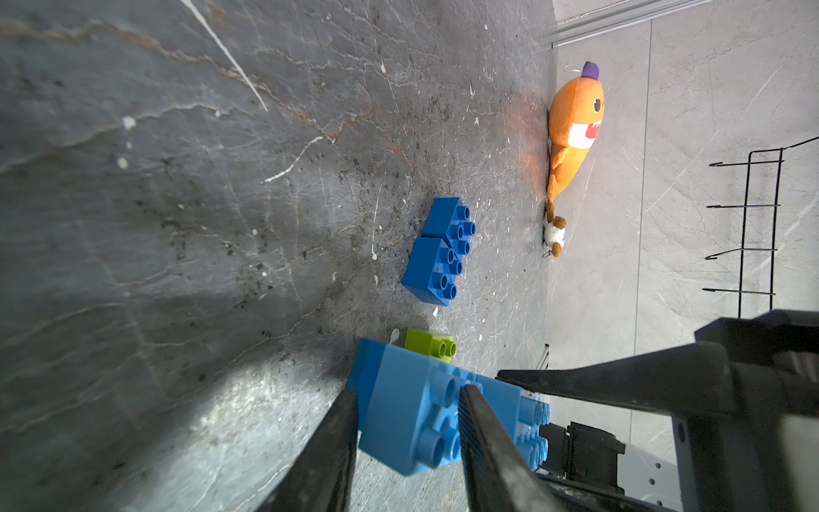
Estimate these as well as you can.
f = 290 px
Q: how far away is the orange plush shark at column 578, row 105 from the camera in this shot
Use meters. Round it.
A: 0.52 meters
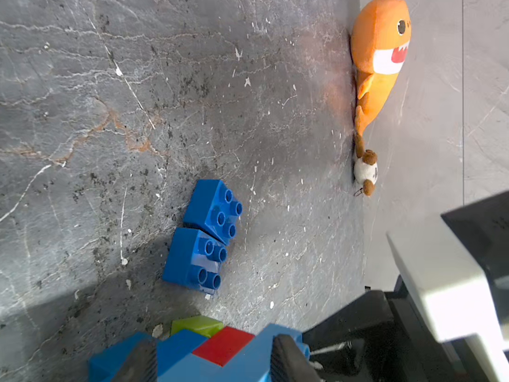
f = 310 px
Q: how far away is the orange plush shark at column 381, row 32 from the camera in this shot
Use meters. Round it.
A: 0.52 meters
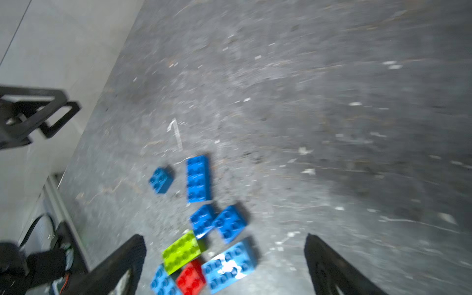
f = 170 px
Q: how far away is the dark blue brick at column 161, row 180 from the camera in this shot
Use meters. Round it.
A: 0.28 meters
